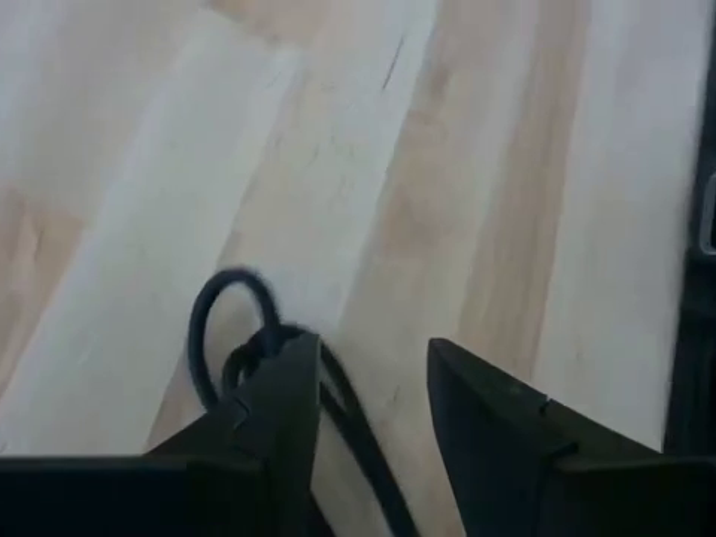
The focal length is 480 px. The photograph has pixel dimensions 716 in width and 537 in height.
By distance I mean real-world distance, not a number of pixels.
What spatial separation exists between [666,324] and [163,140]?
0.737ft

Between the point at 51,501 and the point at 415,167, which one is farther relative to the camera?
the point at 415,167

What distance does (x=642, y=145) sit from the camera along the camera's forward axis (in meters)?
0.240

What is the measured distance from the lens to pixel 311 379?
85 mm

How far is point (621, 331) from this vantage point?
21.4 cm

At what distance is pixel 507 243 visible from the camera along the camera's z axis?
0.671ft

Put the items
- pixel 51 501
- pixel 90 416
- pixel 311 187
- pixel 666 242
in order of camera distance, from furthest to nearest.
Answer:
pixel 666 242 → pixel 311 187 → pixel 90 416 → pixel 51 501

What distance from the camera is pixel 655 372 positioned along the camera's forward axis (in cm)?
21.5

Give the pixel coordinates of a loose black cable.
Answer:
[197,334]

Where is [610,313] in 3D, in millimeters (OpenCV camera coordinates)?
(109, 20, 214)

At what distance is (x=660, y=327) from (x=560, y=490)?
19.8 centimetres

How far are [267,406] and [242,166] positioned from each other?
0.403ft

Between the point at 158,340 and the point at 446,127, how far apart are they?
142 mm

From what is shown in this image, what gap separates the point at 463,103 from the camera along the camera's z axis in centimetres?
21.2

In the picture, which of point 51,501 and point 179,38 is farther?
point 179,38

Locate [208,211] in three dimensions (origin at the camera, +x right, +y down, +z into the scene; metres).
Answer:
(-0.053, -0.020, 0.168)

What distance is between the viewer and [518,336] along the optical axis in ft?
0.647

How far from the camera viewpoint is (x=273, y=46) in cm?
18.9
